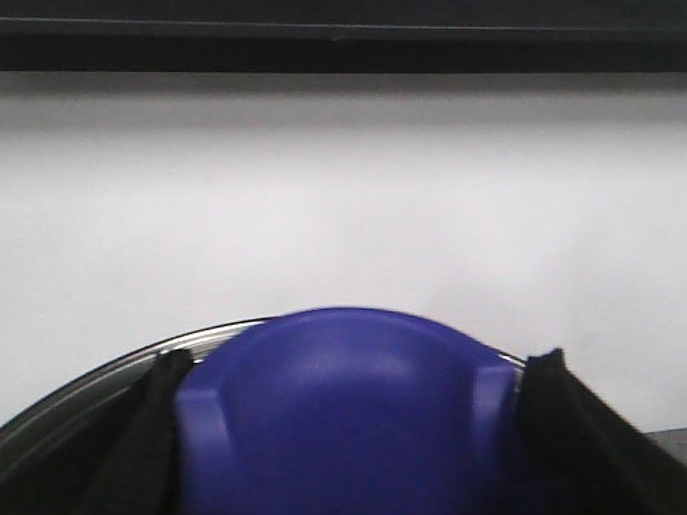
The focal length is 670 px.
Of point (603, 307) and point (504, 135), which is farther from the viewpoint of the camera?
point (603, 307)

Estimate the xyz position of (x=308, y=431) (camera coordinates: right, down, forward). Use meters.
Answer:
(-0.006, 0.028, 0.109)

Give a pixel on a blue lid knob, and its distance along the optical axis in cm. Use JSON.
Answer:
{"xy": [348, 455], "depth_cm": 11.0}

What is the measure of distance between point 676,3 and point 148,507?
34.0cm

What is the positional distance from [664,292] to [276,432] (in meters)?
0.437

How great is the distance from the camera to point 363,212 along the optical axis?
40.0cm

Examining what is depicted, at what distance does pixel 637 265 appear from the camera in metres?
0.459

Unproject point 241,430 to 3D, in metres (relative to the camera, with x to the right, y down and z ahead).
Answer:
(-0.015, 0.025, 0.102)

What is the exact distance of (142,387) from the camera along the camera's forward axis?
0.315 feet

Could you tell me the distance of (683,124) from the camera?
416 millimetres

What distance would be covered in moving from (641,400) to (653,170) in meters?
0.189

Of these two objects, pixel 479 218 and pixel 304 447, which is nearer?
pixel 304 447

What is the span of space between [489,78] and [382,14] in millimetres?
108

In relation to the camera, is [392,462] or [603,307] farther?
[603,307]

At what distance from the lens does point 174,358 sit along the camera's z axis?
0.348ft

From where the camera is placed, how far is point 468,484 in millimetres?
106

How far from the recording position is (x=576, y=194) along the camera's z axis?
0.424 meters

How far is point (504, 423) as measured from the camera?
106mm
